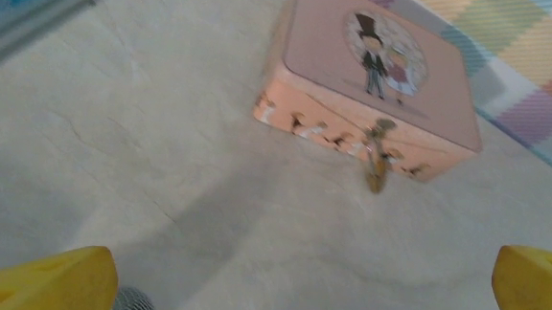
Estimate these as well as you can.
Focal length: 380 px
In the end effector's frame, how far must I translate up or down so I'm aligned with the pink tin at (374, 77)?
Move 2.2 in down.
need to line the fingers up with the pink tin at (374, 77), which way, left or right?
It's right for the pink tin at (374, 77).
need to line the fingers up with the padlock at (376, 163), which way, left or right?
It's right for the padlock at (376, 163).
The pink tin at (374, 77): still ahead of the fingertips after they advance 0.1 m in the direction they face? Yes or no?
Yes.
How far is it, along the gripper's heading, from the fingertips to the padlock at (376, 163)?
11.4 in from the fingertips.
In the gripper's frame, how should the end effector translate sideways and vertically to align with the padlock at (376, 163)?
You'd move 3.3 in right and 5.9 in down.
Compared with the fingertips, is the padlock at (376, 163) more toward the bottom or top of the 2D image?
The padlock at (376, 163) is nearer the top of the 2D image than the fingertips.
